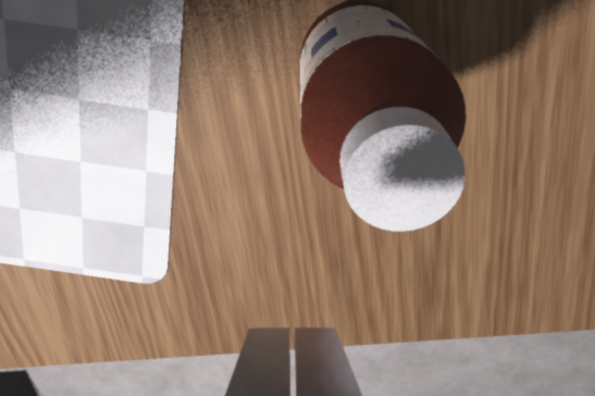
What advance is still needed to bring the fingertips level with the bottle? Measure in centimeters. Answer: 5 cm
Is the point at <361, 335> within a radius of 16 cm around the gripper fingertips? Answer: no
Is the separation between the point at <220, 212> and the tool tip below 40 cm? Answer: yes
